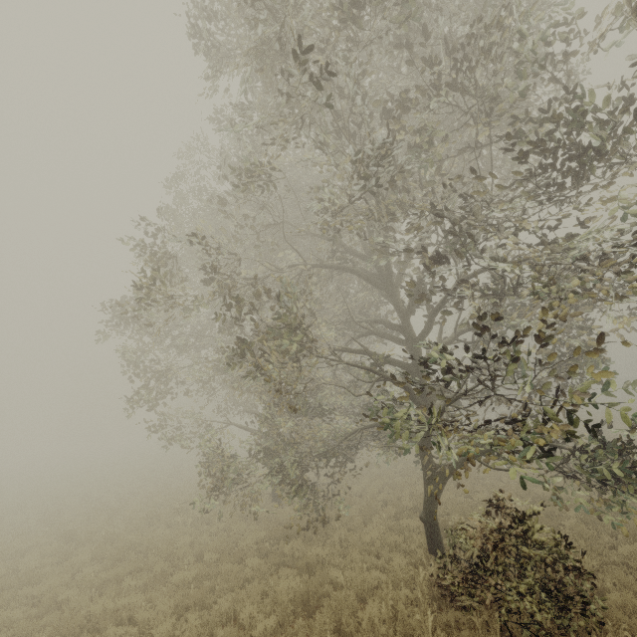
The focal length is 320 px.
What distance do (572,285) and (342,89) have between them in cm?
572

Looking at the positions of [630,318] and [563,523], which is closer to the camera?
[630,318]

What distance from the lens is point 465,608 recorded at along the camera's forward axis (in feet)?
21.4

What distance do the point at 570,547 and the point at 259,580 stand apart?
770 cm

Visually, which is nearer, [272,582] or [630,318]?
[630,318]

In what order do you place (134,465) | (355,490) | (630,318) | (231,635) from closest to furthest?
1. (630,318)
2. (231,635)
3. (355,490)
4. (134,465)

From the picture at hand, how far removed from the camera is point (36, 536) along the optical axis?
13398mm

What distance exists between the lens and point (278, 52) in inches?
244

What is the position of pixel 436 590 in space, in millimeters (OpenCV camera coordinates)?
(2559, 5906, 6910)

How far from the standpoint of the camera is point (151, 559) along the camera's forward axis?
33.2ft

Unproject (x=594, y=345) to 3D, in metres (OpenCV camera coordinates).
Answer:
(7.16, 0.71, 8.26)

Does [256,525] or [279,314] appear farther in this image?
[256,525]

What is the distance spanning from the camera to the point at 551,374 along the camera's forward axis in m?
4.24

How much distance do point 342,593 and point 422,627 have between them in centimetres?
215

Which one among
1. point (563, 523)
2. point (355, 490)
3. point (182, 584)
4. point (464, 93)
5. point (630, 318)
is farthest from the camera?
point (355, 490)

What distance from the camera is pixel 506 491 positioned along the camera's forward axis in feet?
43.3

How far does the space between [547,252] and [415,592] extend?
7.82 m

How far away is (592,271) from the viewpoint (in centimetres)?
465

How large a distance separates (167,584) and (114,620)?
5.53 feet

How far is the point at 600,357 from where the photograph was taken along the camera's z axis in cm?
1000

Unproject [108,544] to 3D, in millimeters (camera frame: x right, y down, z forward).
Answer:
(-8043, 8692, 12227)

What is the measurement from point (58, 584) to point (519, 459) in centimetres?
1281
